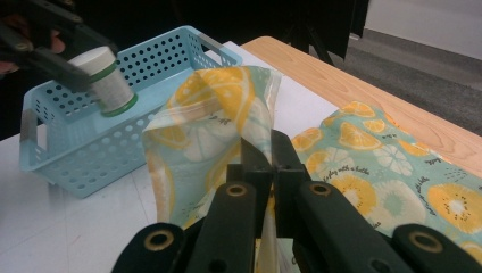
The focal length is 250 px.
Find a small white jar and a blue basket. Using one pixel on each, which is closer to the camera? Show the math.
Small white jar: pixel (109, 80), depth ≈ 21.6 cm
Blue basket: pixel (69, 159), depth ≈ 27.7 cm
Comparison: 21.6 < 27.7
Closer: small white jar
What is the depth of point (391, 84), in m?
1.32
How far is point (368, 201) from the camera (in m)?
0.23
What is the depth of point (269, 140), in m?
0.10
